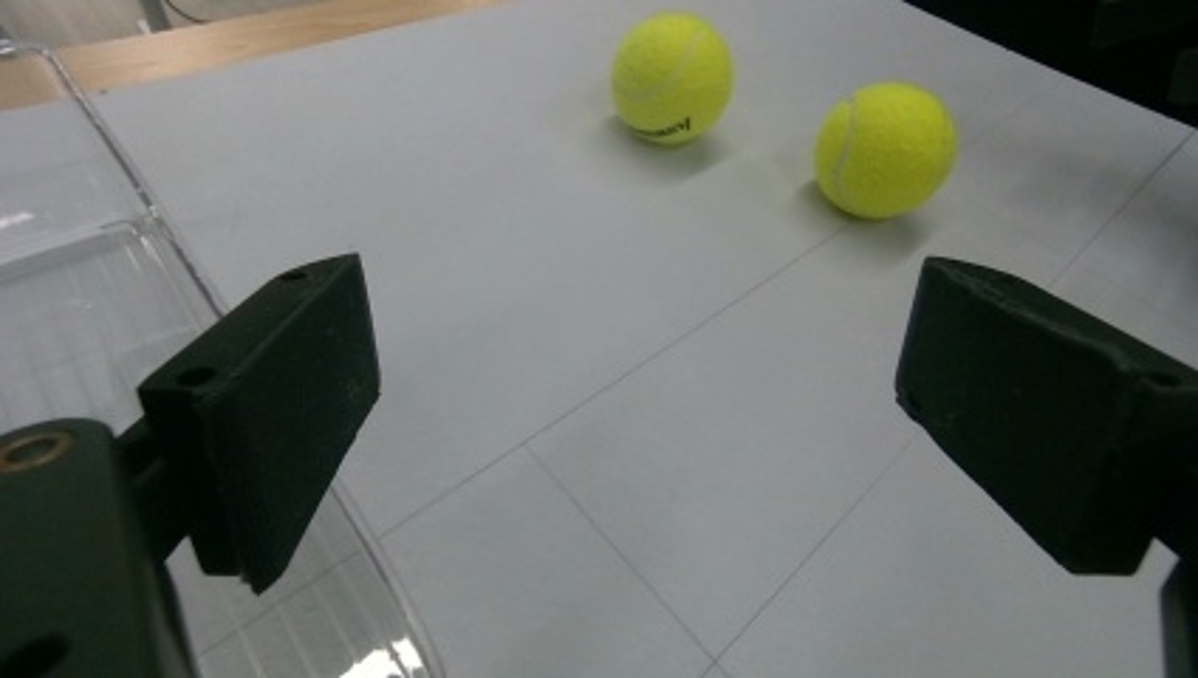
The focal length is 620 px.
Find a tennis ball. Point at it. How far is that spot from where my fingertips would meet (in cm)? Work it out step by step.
Where the fingertips would meet: pixel (625, 312), depth ≈ 10.8 cm
Tennis ball: pixel (888, 134), depth ≈ 28.5 cm
Forward = object depth - fingertip depth = 28.5 - 10.8 = 17.7 cm
Right of the fingertips ≈ 13.1 cm
Down from the fingertips ≈ -9.1 cm
Distance = sqrt(forward^2 + right^2 + down^2) = sqrt(17.7^2 + 13.1^2 + (-9.1)^2) = 23.8 cm
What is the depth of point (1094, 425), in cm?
6.6
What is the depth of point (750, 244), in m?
0.306
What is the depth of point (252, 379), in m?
0.067
